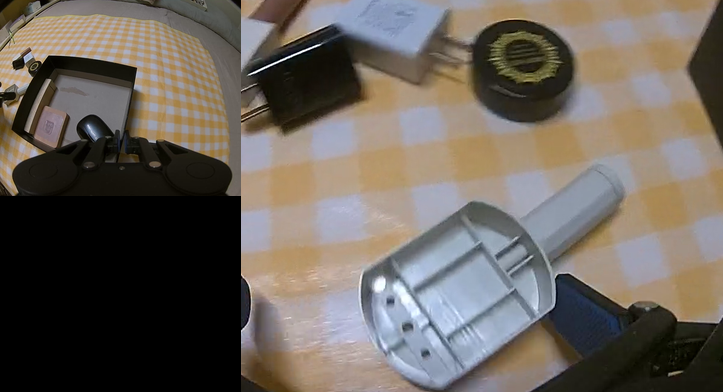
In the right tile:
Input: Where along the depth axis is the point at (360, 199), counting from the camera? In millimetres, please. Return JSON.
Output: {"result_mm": 178}
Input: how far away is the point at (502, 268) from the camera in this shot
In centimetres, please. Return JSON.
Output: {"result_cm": 14}
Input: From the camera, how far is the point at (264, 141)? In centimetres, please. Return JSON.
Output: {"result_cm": 18}
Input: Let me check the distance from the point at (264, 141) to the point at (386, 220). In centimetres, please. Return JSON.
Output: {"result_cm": 7}
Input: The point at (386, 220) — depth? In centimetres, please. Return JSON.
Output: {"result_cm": 18}
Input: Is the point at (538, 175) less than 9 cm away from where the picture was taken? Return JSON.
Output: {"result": false}
